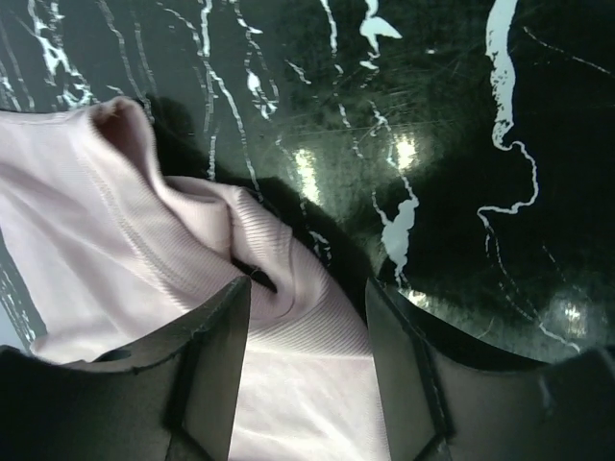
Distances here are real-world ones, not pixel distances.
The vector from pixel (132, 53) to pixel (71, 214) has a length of 158 millimetres.
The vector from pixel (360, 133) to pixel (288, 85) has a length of 35 millimetres.
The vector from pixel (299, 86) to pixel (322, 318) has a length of 92 millimetres.
